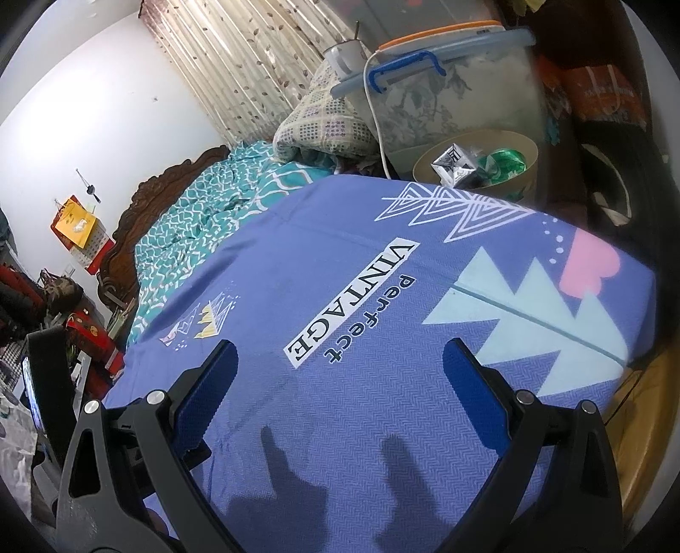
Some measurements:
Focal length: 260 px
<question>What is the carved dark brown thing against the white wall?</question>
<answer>A wooden headboard</answer>
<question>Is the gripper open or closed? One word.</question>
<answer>Open</answer>
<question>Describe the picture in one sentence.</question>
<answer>An open gripper is held over a bed with a blue printed cover, with a round container of wrappers, a clear plastic storage box, a pillow and patterned curtains beyond it.</answer>
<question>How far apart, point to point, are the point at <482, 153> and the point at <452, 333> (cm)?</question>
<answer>39.4</answer>
